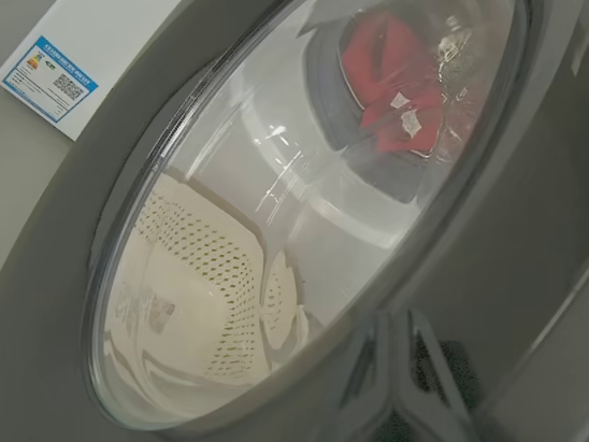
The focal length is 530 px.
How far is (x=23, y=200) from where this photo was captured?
2.120 feet

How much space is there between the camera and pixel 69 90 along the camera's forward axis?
2.067ft

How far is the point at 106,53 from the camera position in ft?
1.861

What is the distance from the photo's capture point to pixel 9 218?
2.065ft

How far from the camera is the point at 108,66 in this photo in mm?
580

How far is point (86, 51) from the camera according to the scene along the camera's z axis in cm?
57.3

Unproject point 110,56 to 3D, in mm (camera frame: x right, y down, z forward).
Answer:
(-179, -164, 568)

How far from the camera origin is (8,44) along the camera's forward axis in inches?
26.55

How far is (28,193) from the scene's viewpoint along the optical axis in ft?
2.136

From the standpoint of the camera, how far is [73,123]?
0.666 m
